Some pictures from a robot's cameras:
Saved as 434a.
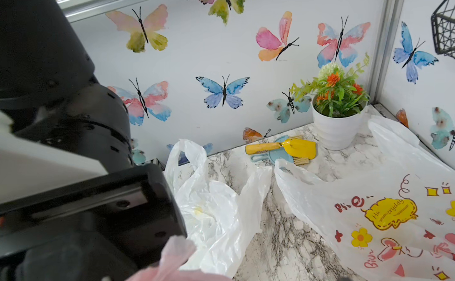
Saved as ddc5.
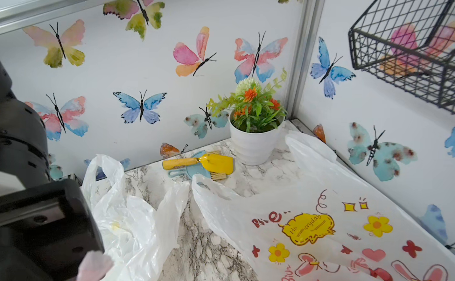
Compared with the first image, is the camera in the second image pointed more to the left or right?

Right

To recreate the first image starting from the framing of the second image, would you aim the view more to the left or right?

Left

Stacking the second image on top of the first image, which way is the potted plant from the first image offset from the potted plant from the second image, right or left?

Right

